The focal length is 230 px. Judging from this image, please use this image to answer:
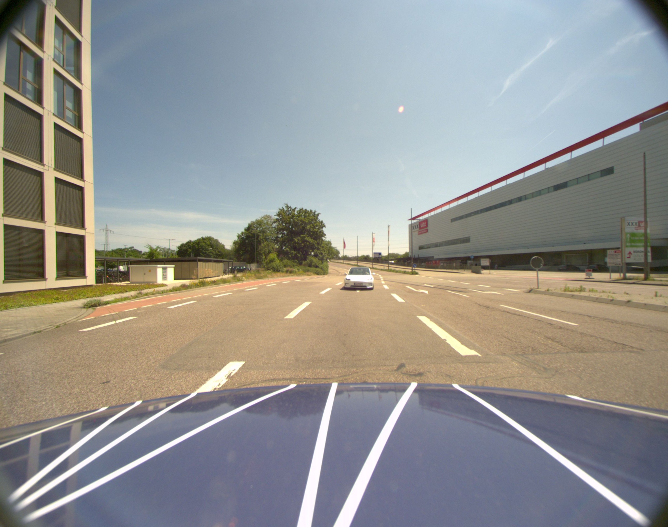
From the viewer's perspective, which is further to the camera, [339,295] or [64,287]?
[64,287]

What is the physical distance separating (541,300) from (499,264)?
81436mm

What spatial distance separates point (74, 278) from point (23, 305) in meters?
7.52

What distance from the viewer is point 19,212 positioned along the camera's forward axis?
43.2 ft

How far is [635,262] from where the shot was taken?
22044 millimetres

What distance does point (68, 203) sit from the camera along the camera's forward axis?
16.0 meters

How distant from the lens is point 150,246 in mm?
45878

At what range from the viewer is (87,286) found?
17198 mm

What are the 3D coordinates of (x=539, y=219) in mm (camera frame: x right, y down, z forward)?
(57319, -12986, 65837)

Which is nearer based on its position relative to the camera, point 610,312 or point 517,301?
point 610,312

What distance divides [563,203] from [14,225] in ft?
295

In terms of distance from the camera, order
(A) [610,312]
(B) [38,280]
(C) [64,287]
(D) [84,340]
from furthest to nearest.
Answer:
(C) [64,287], (B) [38,280], (A) [610,312], (D) [84,340]

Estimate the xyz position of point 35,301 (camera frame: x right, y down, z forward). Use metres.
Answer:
(-13.97, 1.64, 10.94)

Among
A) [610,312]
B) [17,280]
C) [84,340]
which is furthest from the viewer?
[17,280]

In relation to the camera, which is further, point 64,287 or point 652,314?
point 64,287

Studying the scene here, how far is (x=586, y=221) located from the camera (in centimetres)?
5468

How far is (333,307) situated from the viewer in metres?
9.64

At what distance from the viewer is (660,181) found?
43263mm

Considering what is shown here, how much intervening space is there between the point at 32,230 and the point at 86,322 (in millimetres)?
11773

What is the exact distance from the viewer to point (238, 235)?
233ft

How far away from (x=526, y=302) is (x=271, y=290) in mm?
13765

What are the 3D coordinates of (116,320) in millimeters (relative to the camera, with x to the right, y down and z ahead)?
(-7300, 1819, 7838)

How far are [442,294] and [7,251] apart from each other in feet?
81.3
